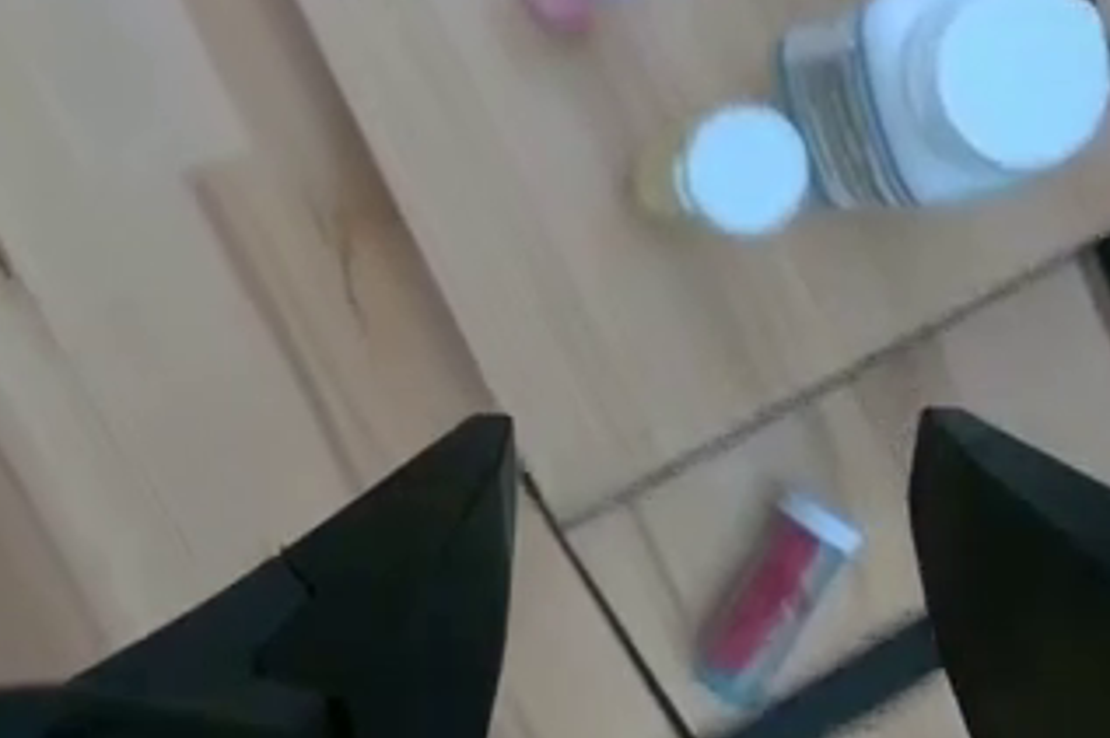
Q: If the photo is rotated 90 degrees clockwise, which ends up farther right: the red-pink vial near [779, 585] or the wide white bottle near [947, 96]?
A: the wide white bottle
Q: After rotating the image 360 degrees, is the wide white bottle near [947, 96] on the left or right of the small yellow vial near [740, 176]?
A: right
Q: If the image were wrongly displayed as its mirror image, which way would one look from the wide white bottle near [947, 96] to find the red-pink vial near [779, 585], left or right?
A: right
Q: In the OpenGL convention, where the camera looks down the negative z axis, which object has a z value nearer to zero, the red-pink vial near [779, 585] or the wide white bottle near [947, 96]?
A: the wide white bottle
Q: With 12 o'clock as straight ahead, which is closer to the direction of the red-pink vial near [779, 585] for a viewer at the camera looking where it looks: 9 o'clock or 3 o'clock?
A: 3 o'clock
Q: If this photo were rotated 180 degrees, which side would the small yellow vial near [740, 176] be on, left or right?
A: left
